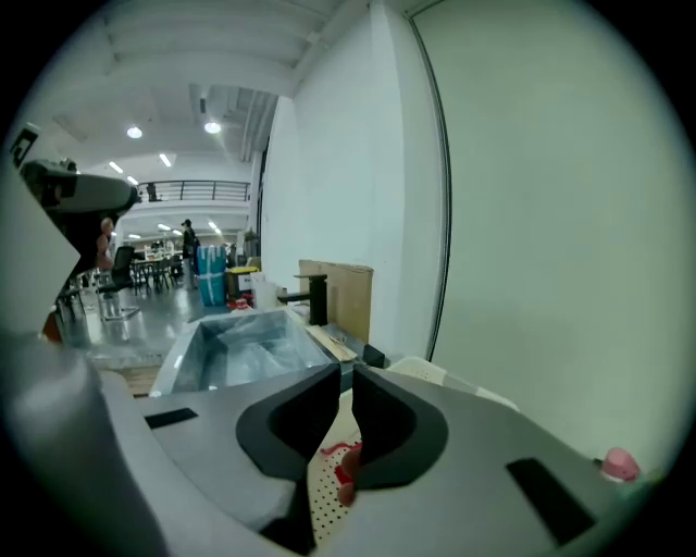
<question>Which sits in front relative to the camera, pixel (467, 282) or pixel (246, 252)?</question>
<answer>Should be pixel (467, 282).</answer>
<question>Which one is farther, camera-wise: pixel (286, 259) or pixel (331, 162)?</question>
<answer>Pixel (286, 259) is the farther one.</answer>
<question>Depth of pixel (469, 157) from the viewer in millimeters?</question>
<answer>The depth is 360 millimeters.</answer>
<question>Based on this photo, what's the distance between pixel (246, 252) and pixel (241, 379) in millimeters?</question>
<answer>approx 5045 millimeters</answer>
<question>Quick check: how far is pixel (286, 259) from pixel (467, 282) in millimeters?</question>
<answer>roughly 1170 millimeters</answer>
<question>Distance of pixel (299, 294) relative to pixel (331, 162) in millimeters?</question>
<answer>My estimate is 595 millimeters.</answer>
